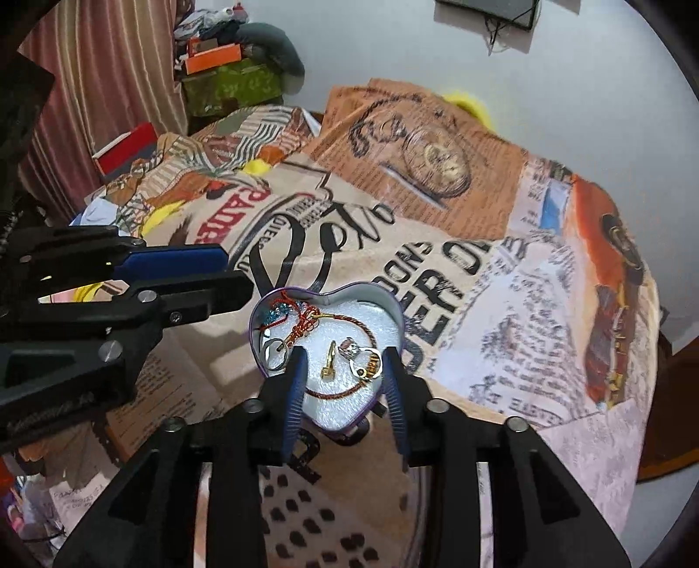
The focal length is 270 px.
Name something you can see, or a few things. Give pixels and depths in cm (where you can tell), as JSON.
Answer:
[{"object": "heart-shaped purple tin", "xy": [395, 313], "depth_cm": 17.3}, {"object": "silver ring", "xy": [274, 350]}, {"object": "stone-set ring", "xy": [365, 363]}, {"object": "gold ring", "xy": [330, 364]}, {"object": "red braided thread bracelet", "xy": [306, 324]}]

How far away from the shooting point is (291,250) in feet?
0.736

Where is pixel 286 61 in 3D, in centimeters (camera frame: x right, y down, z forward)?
(-28.9, -121.5, 103.8)

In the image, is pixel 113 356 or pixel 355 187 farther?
pixel 355 187

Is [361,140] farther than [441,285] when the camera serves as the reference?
Yes

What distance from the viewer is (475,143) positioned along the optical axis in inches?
16.83

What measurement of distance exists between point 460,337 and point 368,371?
8.2 centimetres

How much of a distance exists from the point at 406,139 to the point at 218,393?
425mm

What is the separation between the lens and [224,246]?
0.220m

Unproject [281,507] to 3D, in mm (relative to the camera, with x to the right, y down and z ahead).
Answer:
(-33, 120, 110)

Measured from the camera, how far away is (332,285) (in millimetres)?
215

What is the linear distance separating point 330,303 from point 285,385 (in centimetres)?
9.4

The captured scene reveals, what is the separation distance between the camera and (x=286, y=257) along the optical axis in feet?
0.719

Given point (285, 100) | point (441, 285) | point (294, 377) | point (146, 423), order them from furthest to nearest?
point (285, 100) > point (441, 285) > point (146, 423) > point (294, 377)

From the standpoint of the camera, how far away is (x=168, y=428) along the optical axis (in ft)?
0.208

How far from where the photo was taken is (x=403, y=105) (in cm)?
37.8

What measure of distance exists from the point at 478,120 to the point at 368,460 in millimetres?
1309

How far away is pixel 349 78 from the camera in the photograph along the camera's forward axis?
3.543 ft
